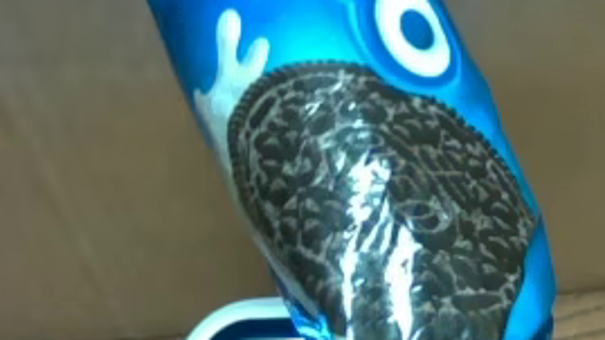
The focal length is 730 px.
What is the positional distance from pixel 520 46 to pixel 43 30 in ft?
0.509

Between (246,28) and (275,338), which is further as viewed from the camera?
(275,338)

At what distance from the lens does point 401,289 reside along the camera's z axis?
0.080 metres

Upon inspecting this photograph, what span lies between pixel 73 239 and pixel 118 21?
0.110 meters

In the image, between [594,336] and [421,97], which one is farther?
[594,336]

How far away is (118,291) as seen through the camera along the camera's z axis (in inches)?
13.32

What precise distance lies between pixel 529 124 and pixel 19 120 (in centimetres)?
18.2

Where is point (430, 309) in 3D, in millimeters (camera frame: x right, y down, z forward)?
(14, 15, 79)

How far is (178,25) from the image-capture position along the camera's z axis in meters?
0.105

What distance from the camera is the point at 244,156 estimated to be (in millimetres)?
95

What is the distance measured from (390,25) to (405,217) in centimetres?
2.7

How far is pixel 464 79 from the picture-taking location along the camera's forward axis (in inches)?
3.79

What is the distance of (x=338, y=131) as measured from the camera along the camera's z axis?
8.9 cm

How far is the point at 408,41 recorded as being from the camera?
95 millimetres

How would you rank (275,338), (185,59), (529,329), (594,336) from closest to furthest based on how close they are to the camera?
(529,329), (185,59), (275,338), (594,336)

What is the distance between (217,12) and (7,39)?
0.166m

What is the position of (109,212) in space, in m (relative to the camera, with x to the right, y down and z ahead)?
(-0.074, 0.016, 0.302)

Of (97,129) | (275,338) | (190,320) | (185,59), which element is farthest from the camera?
(190,320)

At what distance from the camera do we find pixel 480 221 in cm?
8.4

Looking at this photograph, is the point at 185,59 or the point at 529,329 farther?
the point at 185,59

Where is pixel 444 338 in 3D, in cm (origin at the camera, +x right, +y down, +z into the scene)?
(1.5, 1.8, 7.7)

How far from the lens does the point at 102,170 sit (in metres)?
0.285

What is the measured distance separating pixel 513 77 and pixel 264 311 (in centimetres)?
11.7
